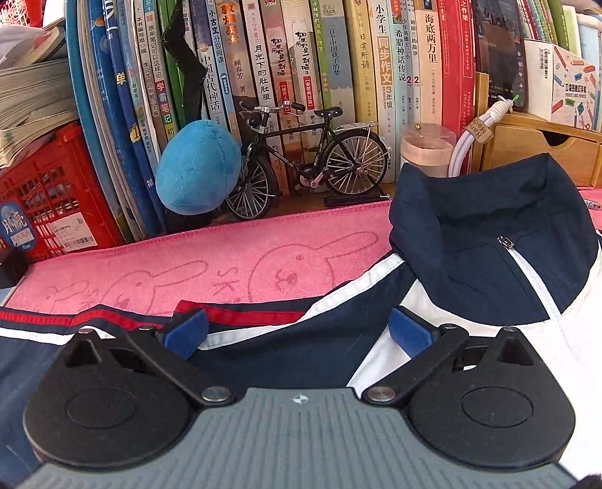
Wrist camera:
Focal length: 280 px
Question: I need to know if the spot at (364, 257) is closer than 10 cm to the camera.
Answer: No

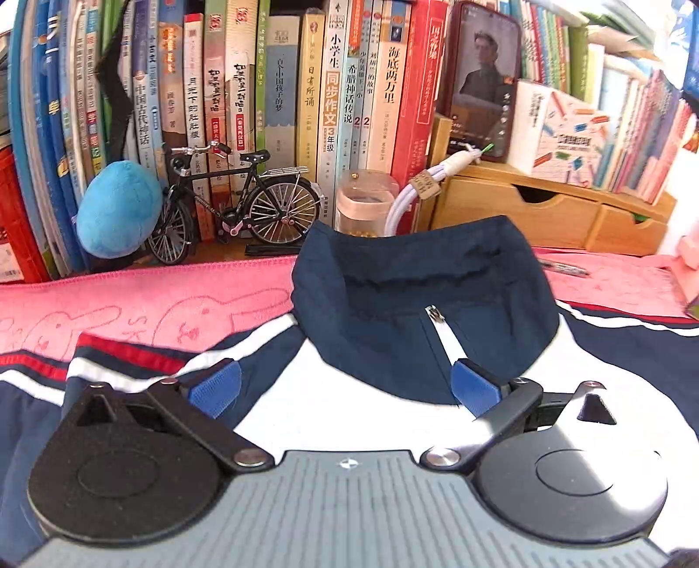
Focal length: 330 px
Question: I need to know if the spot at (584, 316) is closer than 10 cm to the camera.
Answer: No

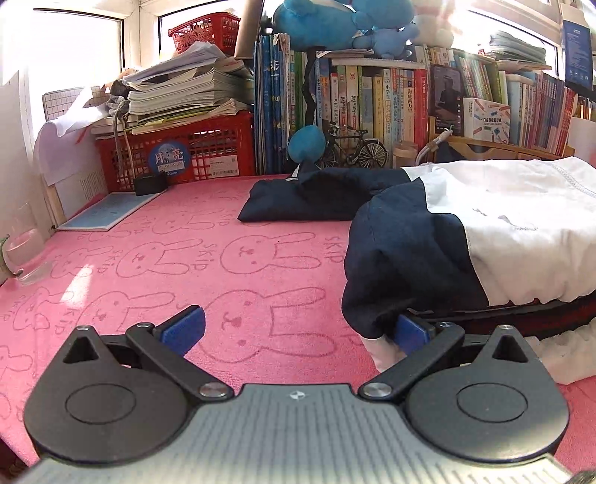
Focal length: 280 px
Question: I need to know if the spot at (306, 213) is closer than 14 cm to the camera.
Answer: No

